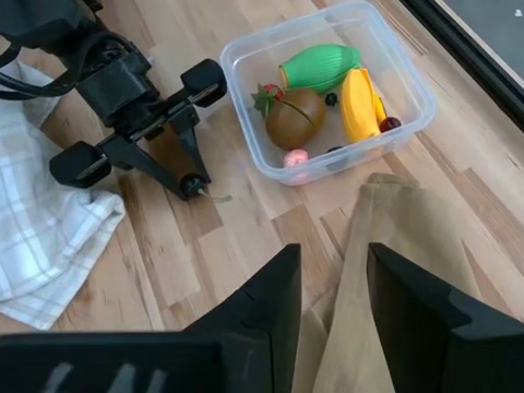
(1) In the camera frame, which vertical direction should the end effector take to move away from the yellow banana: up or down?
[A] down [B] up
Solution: A
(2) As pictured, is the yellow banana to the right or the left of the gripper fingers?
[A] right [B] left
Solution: A
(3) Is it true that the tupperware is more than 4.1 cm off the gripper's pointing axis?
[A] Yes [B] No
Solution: B
